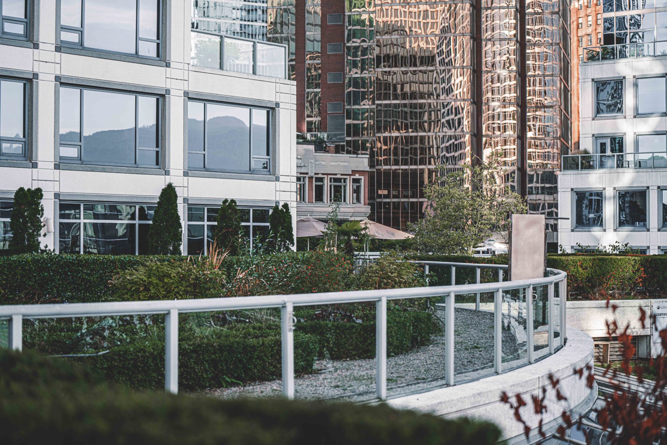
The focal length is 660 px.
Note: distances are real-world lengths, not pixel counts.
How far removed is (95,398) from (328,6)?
7153cm

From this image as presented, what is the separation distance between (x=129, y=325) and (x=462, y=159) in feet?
214

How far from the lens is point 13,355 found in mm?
3041

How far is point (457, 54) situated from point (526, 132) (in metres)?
11.1

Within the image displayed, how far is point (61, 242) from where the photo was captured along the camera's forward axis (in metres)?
21.1

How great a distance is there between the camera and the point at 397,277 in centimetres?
1274

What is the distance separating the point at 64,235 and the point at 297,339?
17.5m

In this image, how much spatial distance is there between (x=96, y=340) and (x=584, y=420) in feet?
18.3

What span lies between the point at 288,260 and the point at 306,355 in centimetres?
715

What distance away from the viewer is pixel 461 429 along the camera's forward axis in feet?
7.73

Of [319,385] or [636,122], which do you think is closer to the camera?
[319,385]

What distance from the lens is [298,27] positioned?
71062 mm

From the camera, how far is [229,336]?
5.95 m

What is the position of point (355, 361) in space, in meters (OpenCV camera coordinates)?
(0.20, 1.27, 6.07)

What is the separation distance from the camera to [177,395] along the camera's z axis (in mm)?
2783

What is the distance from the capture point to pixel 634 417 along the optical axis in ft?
13.6

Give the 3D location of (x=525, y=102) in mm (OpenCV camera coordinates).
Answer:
(20880, -13038, 72188)

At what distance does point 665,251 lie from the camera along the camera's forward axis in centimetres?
3719

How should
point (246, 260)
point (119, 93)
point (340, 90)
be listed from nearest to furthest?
point (246, 260)
point (119, 93)
point (340, 90)

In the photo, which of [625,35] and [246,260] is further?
[625,35]

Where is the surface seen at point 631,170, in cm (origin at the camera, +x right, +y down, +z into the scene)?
(1663, -293, 3709)

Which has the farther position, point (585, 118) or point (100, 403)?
point (585, 118)

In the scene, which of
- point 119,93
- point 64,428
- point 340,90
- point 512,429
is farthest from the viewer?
point 340,90
